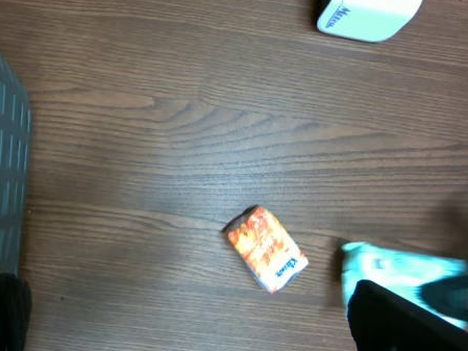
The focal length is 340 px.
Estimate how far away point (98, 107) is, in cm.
36.1
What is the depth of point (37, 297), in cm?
34.3
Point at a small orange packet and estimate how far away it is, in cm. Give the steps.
Location: (267, 248)
Edge pixels: (242, 214), (290, 280)
Apparent size = sqrt((290 - 242)^2 + (280 - 214)^2) = 82 px
Physical size ≈ 8.1 cm
Depth = focal length * physical size / apparent size = 340 * 8.1 / 82 = 33.6 cm
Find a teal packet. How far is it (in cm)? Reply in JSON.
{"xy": [399, 269], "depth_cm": 33.1}
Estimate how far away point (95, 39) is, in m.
0.366
